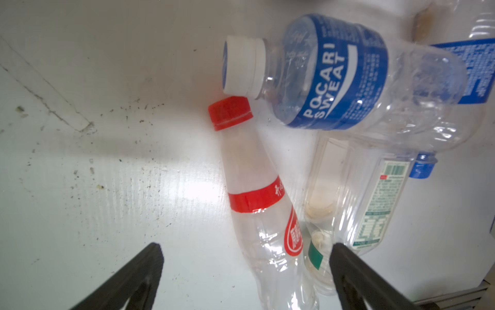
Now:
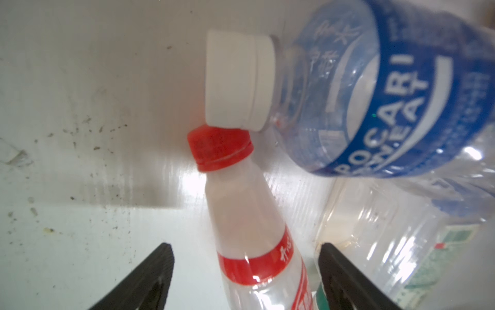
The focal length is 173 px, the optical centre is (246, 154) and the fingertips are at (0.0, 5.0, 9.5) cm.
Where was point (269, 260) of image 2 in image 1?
[266, 193]
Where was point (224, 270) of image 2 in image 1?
[232, 205]
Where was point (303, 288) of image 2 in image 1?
[293, 221]
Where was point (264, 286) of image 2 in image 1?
[263, 212]
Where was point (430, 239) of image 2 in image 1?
[376, 172]
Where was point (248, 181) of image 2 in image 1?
[249, 137]
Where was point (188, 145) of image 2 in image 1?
[208, 114]
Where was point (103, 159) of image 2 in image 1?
[145, 130]
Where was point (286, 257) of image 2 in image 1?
[279, 193]
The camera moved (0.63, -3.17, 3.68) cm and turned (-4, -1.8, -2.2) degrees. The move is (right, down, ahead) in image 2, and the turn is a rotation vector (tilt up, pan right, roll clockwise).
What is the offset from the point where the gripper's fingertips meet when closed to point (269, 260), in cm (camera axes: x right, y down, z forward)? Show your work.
Match in image 1: (266, 193)
Lens distortion: small
Corrected for the turn = (266, 193) rotated by (4, 1.8, 2.2) degrees = (270, 181)
Parallax in y = 181 - 260 = -79 px
Pixels from centre = 181 - 154 = 27 px
Depth = (focal length * move down - pixels from centre * move ahead) / parallax = (173 * (-3.17) - 27 * 3.68) / (-79) = (-548.41 - 99.36) / (-79) = -647.77 / (-79) = 8.2 cm
Right of the camera: about 1.1 cm
Down from the camera: about 4.7 cm
Offset = (right, down, depth) - fingertips = (1.1, 4.7, 8.2) - (0.0, 5.0, 9.5) = (1.1, -0.3, -1.3) cm
Would the fingertips close on that exact spot? yes
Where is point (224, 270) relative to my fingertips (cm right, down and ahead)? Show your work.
Match in image 1: (232, 205)
Lens distortion: small
Corrected for the turn = (232, 205) rotated by (4, 1.8, 2.2) degrees = (236, 192)
Parallax in y = 192 - 270 = -78 px
Pixels from centre = 192 - 154 = 38 px
Depth = (focal length * move down - pixels from centre * move ahead) / parallax = (173 * (-3.17) - 38 * 3.68) / (-78) = (-548.41 - 139.84) / (-78) = -688.25 / (-78) = 8.8 cm
Right of the camera: about -1.1 cm
Down from the camera: about 5.5 cm
Offset = (right, down, depth) - fingertips = (-1.1, 5.5, 8.8) - (0.0, 5.0, 9.5) = (-1.1, 0.5, -0.7) cm
Would the fingertips close on that exact spot? yes
